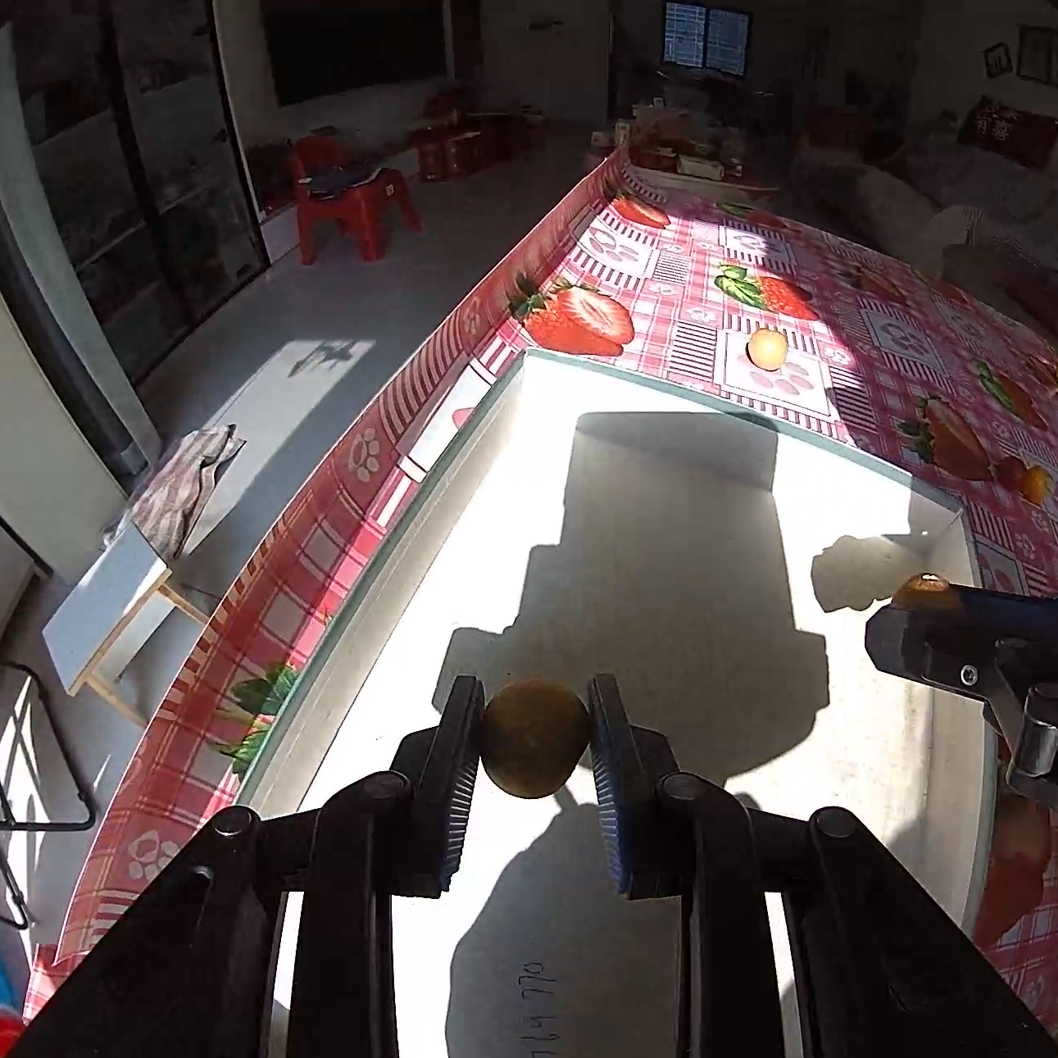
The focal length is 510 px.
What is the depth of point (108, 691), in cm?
57.9
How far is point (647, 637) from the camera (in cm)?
16.2
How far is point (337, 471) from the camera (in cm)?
15.4
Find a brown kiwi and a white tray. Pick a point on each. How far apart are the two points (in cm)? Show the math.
Brown kiwi: at (532, 746), depth ≈ 10.5 cm
White tray: at (694, 524), depth ≈ 18.8 cm
Difference across the image ≈ 8.2 cm
Depth difference = 18.8 - 10.5 = 8.3 cm
Distance = √(difference across the image² + depth difference²) = √(8.2² + 8.3²) = 11.7 cm
